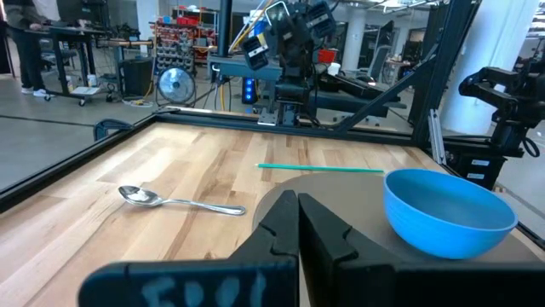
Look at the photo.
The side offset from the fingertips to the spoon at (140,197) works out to 189 mm left.
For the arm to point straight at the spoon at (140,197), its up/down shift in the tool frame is 121 mm down.
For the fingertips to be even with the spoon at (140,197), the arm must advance 227 mm.
